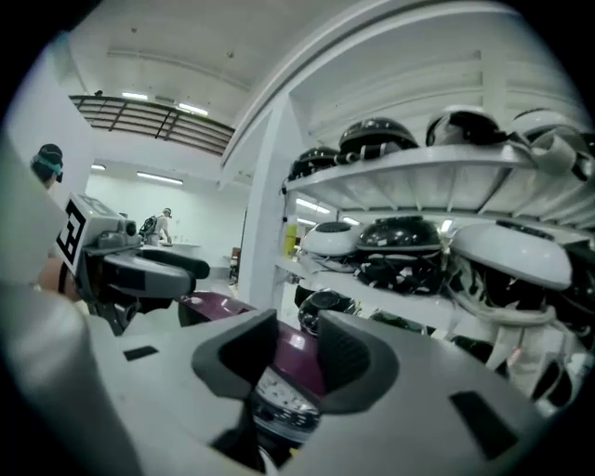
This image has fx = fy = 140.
distance camera to the spot at x=321, y=246 ... 56.5 cm
Euclidean distance the spot at x=271, y=138 to the spot at x=321, y=246 ... 77.2 cm
the spot at x=413, y=310 distance from viewpoint ... 27.2 cm
depth reading for the spot at x=263, y=175 ... 78.4 cm
closest to lens, the spot at x=271, y=138 or the spot at x=213, y=170 ... the spot at x=271, y=138
est. distance the spot at x=301, y=266 to the spot at x=213, y=170 ... 336.2 cm
